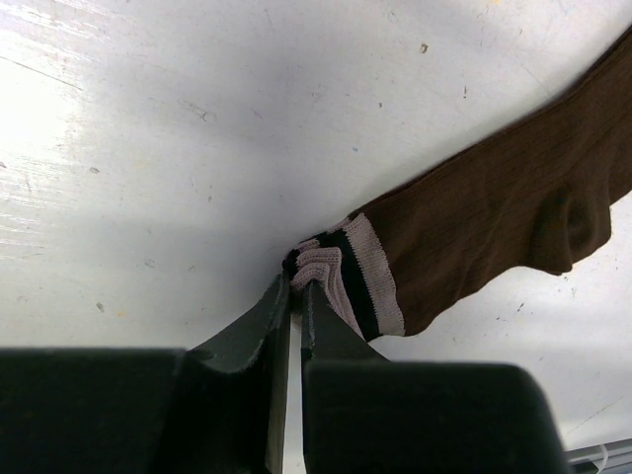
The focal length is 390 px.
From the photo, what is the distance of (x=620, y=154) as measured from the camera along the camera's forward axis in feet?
0.605

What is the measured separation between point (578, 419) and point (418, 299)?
0.319m

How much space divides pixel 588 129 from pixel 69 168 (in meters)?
0.201

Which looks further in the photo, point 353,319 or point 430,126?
point 353,319

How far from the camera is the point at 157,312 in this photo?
5.71 inches

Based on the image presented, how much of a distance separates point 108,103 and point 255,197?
52 millimetres

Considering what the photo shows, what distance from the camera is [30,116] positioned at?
0.101m

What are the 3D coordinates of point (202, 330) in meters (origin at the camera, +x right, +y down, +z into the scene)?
(-0.045, 0.037, 0.157)

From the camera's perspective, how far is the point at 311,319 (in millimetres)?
99

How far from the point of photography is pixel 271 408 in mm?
82

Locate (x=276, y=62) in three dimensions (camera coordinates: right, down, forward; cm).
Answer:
(-1.1, -5.3, 11.6)

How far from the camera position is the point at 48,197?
112 mm

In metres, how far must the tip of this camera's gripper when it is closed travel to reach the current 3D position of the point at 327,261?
0.014

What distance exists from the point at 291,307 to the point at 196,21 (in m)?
0.099

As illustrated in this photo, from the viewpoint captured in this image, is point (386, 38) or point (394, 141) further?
point (394, 141)

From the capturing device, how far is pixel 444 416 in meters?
0.031

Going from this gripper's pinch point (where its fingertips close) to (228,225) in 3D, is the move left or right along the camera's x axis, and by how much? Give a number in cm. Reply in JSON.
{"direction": "left", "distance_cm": 2.5}

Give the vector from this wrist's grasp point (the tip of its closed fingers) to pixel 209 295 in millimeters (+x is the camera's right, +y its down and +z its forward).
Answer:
(-35, 4, 1)

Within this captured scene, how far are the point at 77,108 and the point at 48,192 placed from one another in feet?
0.088

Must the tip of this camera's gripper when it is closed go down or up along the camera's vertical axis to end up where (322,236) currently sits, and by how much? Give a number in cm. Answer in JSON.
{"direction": "up", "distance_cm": 1.9}

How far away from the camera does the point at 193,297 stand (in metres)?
0.147

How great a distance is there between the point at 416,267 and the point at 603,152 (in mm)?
105

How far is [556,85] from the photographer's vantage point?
0.158m

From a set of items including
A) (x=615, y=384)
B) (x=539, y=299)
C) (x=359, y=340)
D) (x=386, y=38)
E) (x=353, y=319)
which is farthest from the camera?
(x=615, y=384)

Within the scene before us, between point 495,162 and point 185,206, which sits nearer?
point 185,206

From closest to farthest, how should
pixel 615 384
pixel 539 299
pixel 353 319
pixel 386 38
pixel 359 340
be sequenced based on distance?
pixel 359 340 < pixel 386 38 < pixel 353 319 < pixel 539 299 < pixel 615 384

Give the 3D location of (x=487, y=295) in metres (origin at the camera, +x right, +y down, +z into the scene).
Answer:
(0.097, 0.031, 0.215)
